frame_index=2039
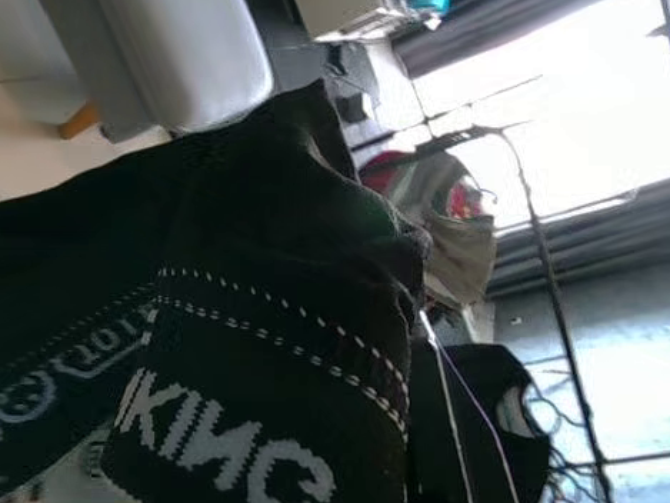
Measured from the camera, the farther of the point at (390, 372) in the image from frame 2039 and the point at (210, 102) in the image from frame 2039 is the point at (210, 102) in the image from frame 2039.
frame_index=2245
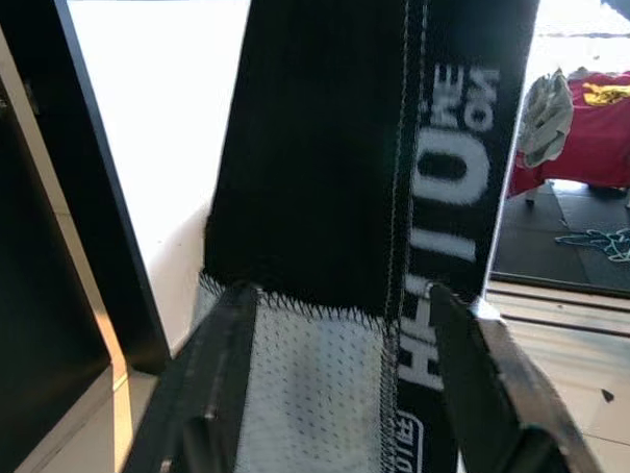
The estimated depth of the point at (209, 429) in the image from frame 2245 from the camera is 6.8 cm.
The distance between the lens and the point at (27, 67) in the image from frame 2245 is 86.8 cm.
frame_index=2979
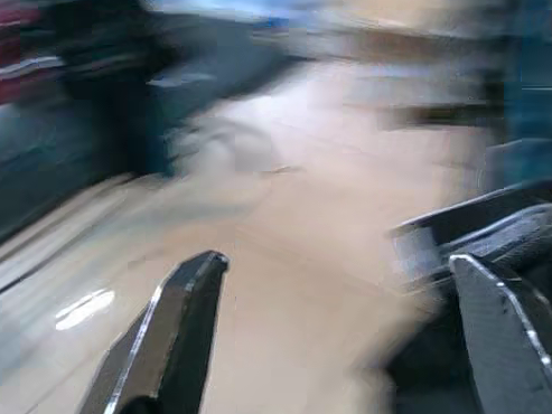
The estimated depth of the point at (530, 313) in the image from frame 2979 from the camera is 7.6 cm.
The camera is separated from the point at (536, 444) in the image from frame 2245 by 6.5 cm.
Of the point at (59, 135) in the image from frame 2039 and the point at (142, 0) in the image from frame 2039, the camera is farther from the point at (59, 135) in the image from frame 2039.
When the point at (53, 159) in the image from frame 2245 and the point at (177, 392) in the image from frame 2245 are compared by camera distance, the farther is the point at (53, 159) in the image from frame 2245.
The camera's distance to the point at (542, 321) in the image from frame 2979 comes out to 7.4 cm.
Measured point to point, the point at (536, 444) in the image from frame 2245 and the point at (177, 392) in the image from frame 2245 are 5.9 cm apart.
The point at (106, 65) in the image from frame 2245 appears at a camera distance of 89.5 cm.
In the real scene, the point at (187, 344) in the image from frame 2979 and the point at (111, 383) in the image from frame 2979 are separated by 1.4 cm, point to point.
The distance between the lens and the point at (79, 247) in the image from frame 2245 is 101.1 cm.
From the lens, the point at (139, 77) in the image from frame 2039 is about 100.6 cm away.
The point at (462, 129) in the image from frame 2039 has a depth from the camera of 105.1 cm.
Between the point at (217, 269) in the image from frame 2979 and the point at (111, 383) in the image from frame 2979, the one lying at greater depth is the point at (217, 269) in the image from frame 2979.
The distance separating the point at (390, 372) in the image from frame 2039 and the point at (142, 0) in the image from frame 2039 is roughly 107.4 cm.
